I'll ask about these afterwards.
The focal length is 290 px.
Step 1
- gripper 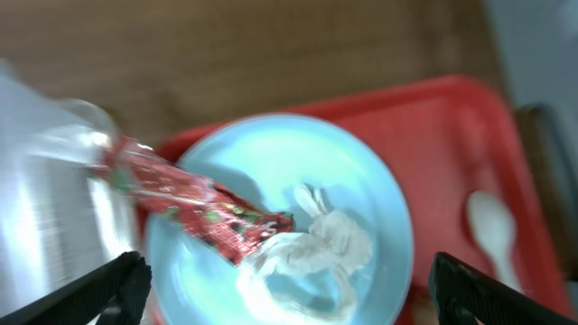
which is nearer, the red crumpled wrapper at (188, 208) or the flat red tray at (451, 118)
That's the red crumpled wrapper.
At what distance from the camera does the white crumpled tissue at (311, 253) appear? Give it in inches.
The camera is 9.9 inches from the white crumpled tissue at (311, 253).
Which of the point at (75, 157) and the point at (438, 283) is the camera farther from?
I'd go with the point at (75, 157).
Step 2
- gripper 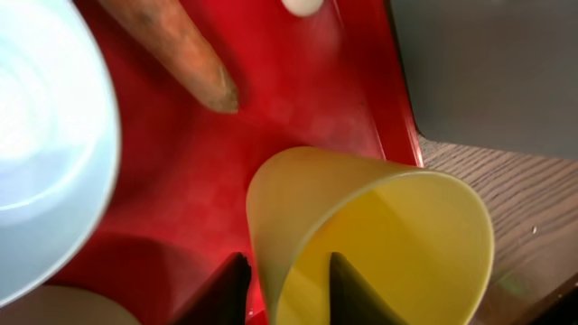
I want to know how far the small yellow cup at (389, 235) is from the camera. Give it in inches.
The depth is 4.6 inches.
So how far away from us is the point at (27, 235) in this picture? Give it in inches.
Looks like 4.4 inches.
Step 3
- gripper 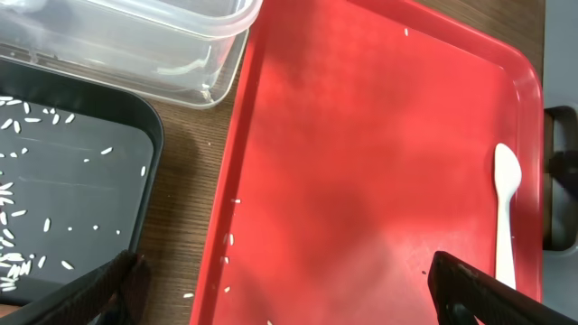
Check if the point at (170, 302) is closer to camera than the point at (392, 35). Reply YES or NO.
YES
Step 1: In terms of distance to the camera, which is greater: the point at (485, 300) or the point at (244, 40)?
The farther one is the point at (244, 40).
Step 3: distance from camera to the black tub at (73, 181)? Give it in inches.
I'd say 6.8 inches.
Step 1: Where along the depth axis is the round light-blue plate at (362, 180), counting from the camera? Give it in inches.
Looks like 10.1 inches.
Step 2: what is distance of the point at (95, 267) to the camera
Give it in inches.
Around 5.4 inches.
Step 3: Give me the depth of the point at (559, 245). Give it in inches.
It's about 11.0 inches away.
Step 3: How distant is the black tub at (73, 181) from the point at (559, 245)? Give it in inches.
Just about 16.0 inches.
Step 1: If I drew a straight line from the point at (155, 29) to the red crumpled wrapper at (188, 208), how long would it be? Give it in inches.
Around 6.9 inches.
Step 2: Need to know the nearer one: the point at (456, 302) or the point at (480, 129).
Looks like the point at (456, 302).
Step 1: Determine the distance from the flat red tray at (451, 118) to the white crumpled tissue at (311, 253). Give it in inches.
Around 7.5 inches, point to point.
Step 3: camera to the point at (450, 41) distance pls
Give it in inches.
11.3 inches or so.
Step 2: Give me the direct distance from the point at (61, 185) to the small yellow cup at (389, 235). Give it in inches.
Somewhere around 5.4 inches.
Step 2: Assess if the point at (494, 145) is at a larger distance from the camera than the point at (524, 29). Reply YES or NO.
YES
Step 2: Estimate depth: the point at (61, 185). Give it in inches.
I'd estimate 4.8 inches.
